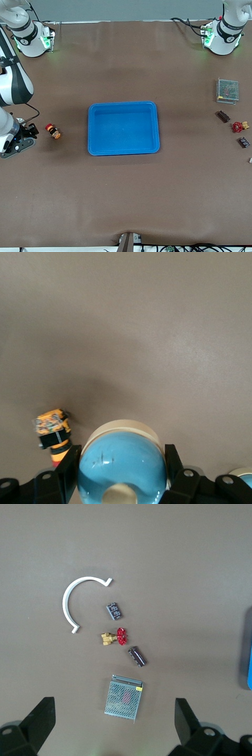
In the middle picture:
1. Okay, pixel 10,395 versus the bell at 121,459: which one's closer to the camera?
Comparing pixel 10,395 and the bell at 121,459, the smaller distance from the camera belongs to the bell at 121,459.
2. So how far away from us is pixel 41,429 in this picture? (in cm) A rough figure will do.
The z-distance from the camera to pixel 41,429 is 26 centimeters.
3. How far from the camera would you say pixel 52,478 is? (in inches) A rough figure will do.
Pixel 52,478 appears at a camera distance of 4 inches.
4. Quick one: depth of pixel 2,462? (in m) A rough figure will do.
The distance from the camera to pixel 2,462 is 0.30 meters.
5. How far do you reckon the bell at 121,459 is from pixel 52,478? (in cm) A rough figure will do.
The bell at 121,459 and pixel 52,478 sit about 4 centimeters from each other.
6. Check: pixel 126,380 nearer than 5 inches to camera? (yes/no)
no
